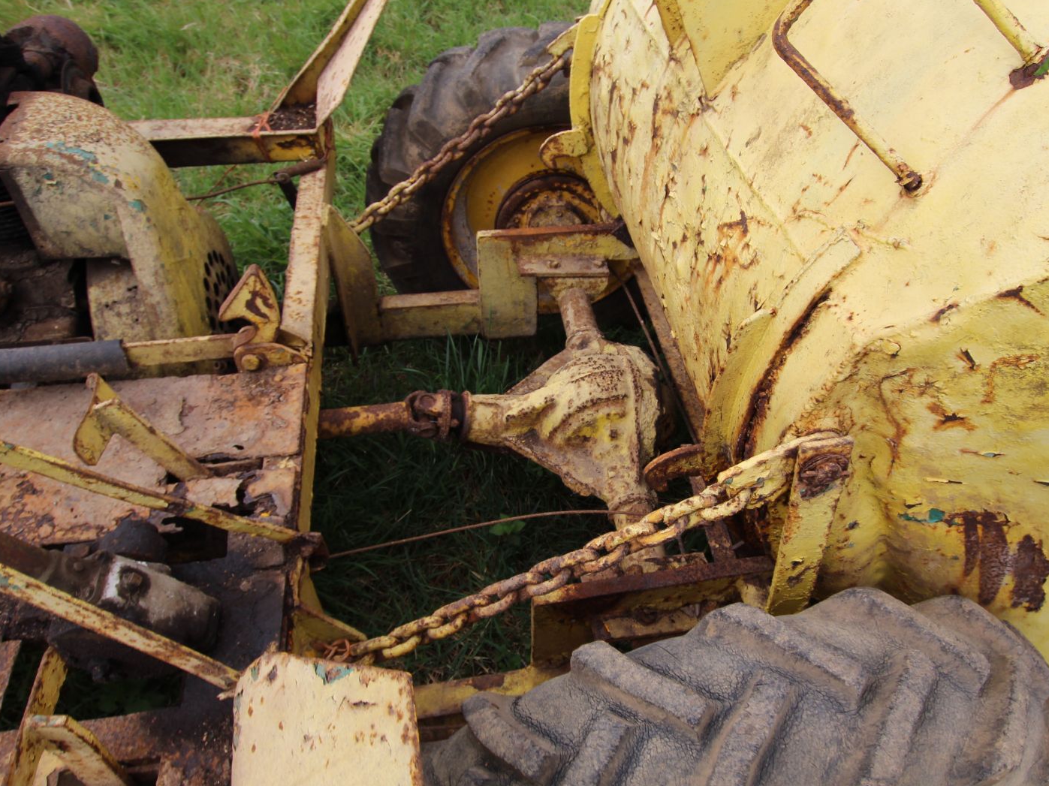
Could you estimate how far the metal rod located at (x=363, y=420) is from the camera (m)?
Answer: ~1.92 m
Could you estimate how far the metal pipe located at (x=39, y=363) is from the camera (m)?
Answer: ~1.74 m
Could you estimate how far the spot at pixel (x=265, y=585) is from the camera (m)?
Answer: ~1.52 m
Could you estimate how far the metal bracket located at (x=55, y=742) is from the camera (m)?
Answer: ~1.26 m
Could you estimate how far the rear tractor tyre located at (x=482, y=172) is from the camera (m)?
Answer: ~2.39 m
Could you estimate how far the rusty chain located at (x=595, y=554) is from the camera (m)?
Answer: ~1.39 m
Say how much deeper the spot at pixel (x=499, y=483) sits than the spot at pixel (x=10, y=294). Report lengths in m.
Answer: ~0.39 m
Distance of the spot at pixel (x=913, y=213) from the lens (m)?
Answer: ~1.18 m
